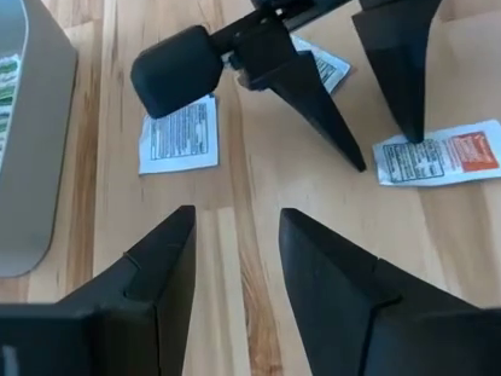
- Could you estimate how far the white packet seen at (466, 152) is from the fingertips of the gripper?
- around 14.9 cm
